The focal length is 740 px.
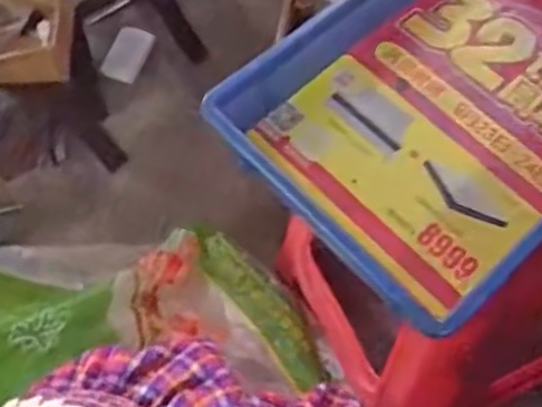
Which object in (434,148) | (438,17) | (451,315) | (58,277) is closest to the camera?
(451,315)

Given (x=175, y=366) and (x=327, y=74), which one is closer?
(x=175, y=366)

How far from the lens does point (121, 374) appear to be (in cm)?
32.5

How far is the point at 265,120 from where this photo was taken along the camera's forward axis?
696mm

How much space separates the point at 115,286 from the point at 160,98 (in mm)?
405

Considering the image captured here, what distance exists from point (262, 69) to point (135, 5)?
2.413ft

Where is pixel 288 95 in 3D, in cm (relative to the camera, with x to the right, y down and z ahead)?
(1.7, -10.3, 70.2)

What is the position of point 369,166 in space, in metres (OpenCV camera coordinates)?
(0.091, -0.034, 0.674)

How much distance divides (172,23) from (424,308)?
2.939 ft

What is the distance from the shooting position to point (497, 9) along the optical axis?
734 millimetres

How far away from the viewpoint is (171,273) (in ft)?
3.162

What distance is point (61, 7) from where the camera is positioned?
35.66 inches

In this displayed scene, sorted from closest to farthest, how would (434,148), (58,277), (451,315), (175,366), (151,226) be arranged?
1. (175,366)
2. (451,315)
3. (434,148)
4. (58,277)
5. (151,226)

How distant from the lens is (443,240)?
638mm

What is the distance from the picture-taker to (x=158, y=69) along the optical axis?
1271 millimetres

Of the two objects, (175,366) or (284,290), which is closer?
(175,366)

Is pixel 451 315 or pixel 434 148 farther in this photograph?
pixel 434 148

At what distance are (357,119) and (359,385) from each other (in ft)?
1.173

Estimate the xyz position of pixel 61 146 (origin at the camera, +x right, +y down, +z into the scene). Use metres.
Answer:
(-0.328, -0.090, 1.183)

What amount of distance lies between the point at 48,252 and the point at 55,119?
0.318 metres

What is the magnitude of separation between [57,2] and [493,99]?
20.89 inches

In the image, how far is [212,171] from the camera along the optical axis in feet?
3.946

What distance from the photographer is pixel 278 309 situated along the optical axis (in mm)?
1039
